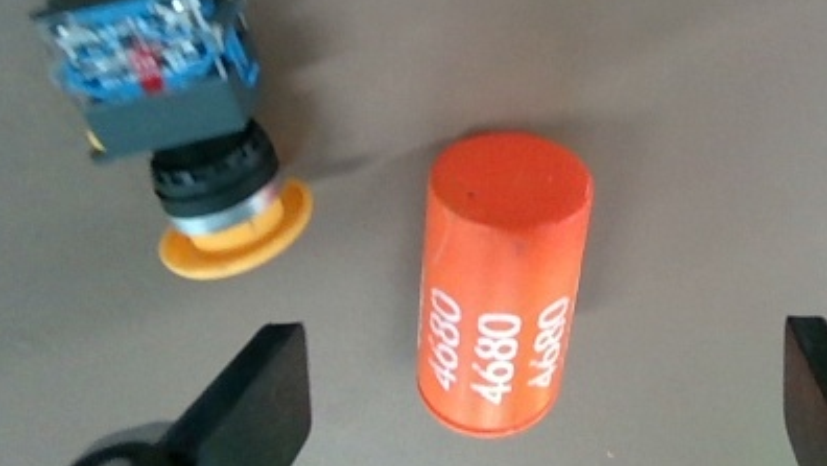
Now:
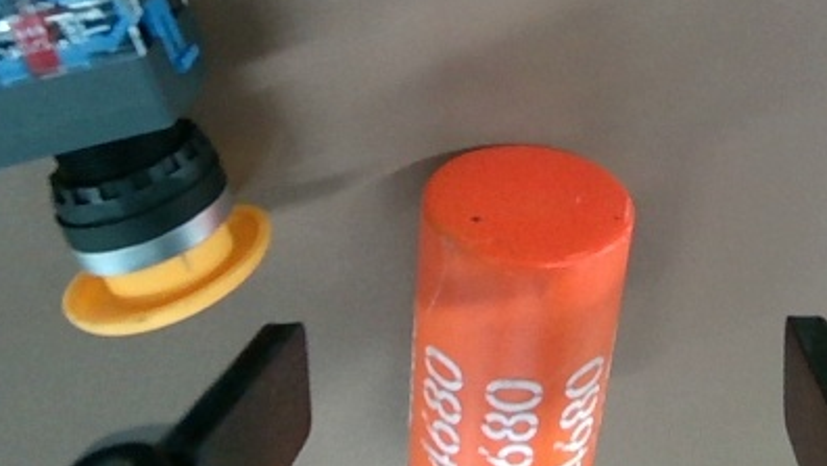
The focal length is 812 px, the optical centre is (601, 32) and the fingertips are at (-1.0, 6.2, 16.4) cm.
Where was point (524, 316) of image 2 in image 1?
[507, 268]
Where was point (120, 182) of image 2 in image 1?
[205, 168]
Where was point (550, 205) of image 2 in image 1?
[528, 184]
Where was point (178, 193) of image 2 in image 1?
[247, 175]
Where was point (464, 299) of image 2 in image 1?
[461, 255]
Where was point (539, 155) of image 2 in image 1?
[521, 142]
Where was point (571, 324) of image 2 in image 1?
[542, 274]
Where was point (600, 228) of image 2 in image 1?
[567, 201]
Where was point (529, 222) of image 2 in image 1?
[511, 197]
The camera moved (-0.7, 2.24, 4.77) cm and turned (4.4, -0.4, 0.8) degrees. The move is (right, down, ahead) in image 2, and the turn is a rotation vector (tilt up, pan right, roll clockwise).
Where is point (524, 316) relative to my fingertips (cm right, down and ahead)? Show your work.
Same point in image 1: (507, 268)
Lens distortion: small, but there's too little parallax to triangulate reliably
Estimated depth ≈ 16.0 cm
Right of the camera = (x - centre x) · depth / focal length = (524 - 601) · 16.0 / 812 = -1.5 cm
Down from the camera = (y - centre y) · depth / focal length = (316 - 32) · 16.0 / 812 = 5.6 cm
From the fingertips = (right, down, depth) - fingertips = (-1.5, 5.6, 16.0) - (-1.0, 6.2, 16.4) = (-0.5, -0.6, -0.4) cm
Between the fingers? yes
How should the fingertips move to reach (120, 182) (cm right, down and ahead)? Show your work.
Same point in image 1: (205, 168)
Lens distortion: small
Without the rotation = (205, 168) rotated by (-4.4, 0.4, -0.8) degrees = (208, 238)
Disparity in x = 208 - 120 = 88 px
Pixels from centre = 208 - 601 = -393 px
Depth = (focal length · move right - pixels from centre · move ahead) / disparity = (812 · (-0.7) - (-393) · 4.77) / 88 = (-568.4 - (-1874.61)) / 88 = 1306.21 / 88 = 14.8 cm
Right of the camera = (x - centre x) · depth / focal length = (120 - 601) · 14.8 / 812 = -8.8 cm
Down from the camera = (y - centre y) · depth / focal length = (182 - 32) · 14.8 / 812 = 2.7 cm
From the fingertips = (right, down, depth) - fingertips = (-8.8, 2.7, 14.8) - (-1.0, 6.2, 16.4) = (-7.8, -3.5, -1.6) cm
Between the fingers? no
